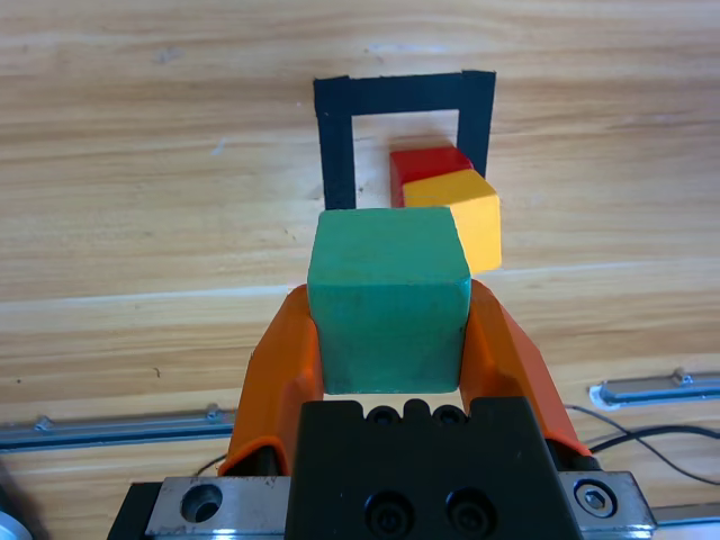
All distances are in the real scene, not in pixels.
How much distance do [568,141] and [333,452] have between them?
10.33 inches

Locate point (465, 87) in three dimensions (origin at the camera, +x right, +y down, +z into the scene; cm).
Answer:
(6.0, -10.6, 25.0)

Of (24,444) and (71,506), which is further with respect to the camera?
(71,506)

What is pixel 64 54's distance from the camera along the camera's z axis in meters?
0.230

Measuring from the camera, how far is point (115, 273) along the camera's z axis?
0.294 m

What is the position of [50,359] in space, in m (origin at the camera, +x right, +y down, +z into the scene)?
(-0.229, 0.064, 0.324)

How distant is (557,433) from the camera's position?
83mm

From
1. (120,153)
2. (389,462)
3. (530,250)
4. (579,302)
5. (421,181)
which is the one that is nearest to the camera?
(389,462)

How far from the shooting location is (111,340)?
319mm

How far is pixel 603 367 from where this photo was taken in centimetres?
36.3

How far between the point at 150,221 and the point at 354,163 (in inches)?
5.26

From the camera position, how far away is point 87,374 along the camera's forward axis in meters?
0.333

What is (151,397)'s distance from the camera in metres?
0.348

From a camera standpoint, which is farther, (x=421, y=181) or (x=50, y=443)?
(x=50, y=443)

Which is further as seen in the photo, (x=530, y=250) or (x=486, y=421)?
(x=530, y=250)

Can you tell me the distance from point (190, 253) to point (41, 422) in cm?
20.5

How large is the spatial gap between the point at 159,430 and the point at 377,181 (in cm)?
25.7

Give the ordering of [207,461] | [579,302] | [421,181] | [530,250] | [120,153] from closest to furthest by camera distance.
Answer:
[421,181] < [120,153] < [530,250] < [579,302] < [207,461]

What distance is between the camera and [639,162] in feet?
0.914

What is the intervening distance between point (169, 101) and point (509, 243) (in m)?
0.228

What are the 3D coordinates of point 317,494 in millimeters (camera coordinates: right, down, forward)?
(-6, 33, 65)

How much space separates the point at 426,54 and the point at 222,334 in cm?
23.0

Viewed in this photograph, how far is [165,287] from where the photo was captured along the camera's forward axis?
30.1 centimetres
